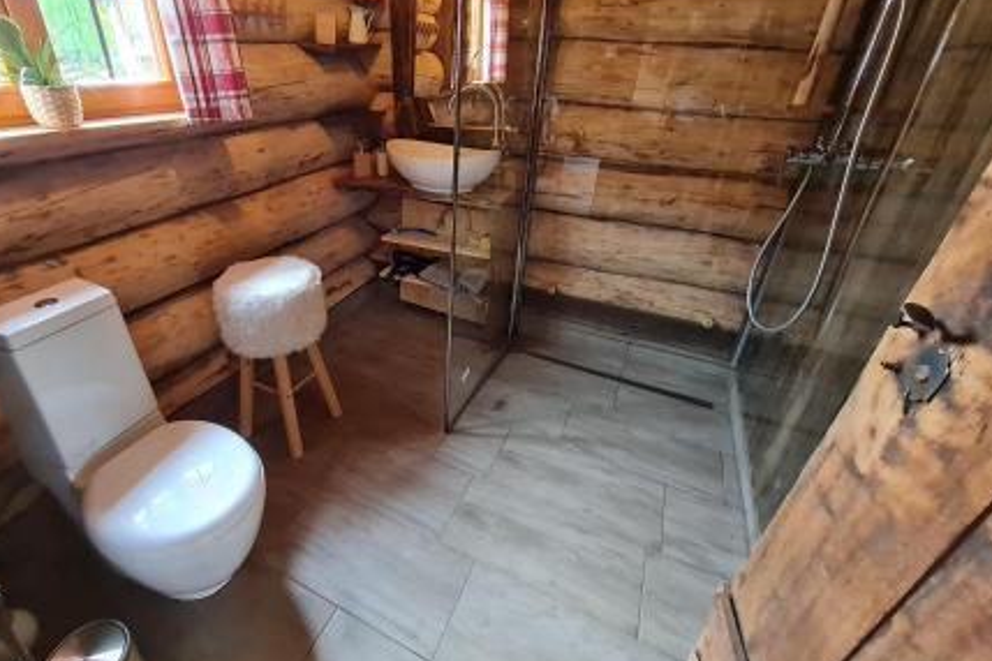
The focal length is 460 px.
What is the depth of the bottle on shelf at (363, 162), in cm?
246.3
